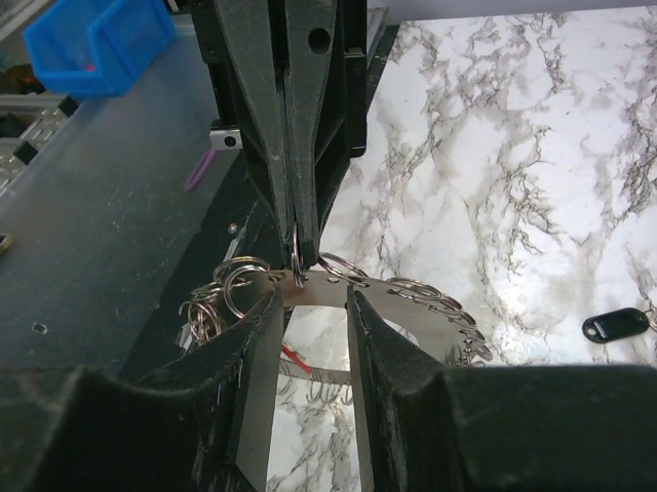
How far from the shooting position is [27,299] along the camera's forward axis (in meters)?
0.481

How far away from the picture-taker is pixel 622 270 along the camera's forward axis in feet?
1.133

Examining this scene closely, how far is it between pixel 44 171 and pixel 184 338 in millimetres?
433

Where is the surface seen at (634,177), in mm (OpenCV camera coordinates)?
(299, -70, 393)

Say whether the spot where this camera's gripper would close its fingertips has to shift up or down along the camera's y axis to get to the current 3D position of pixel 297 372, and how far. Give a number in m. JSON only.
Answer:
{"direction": "down", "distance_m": 0.091}

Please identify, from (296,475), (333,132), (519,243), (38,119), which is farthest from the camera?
(38,119)

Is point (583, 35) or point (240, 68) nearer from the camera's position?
point (240, 68)

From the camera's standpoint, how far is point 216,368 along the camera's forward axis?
0.081 metres

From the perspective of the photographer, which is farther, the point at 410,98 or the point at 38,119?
the point at 38,119

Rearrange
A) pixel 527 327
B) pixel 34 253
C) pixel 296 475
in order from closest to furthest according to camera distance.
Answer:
pixel 296 475 < pixel 527 327 < pixel 34 253

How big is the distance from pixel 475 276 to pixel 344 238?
5.43 inches

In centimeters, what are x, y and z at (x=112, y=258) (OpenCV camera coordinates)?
(-26.7, 1.3, 48.8)

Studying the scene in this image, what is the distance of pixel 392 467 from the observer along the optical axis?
63mm

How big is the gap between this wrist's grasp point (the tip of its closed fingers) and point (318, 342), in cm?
23.1

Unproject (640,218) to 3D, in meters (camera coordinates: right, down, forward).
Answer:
(0.285, -0.027, 0.367)

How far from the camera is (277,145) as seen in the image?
0.144m

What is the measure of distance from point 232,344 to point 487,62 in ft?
1.881

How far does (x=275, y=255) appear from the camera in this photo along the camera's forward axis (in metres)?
0.437

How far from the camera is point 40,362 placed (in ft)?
1.395

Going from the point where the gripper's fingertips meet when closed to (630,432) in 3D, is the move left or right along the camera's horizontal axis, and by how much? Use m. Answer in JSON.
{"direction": "right", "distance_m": 0.029}

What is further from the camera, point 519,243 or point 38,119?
point 38,119

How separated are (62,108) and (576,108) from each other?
0.798m

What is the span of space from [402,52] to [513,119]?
8.46 inches

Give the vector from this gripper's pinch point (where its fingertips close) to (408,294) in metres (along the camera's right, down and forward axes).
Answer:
(0.037, -0.001, 0.014)

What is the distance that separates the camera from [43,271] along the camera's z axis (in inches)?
19.77

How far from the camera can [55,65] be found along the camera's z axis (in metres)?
0.700

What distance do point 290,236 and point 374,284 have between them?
1.53 inches
